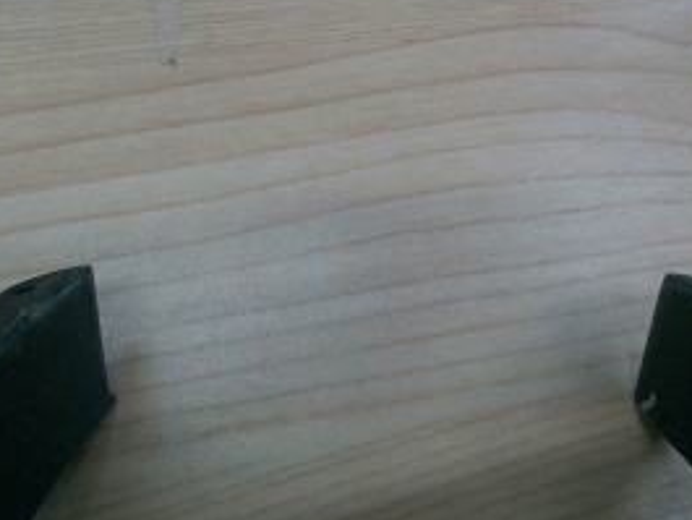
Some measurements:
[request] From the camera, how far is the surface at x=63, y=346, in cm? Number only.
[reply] 7
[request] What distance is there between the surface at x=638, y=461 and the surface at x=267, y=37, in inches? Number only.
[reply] 5
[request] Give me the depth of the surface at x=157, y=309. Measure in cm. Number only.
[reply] 10
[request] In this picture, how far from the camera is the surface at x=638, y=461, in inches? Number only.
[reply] 4
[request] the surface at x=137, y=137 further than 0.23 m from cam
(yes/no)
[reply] no
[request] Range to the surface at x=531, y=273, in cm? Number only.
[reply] 11
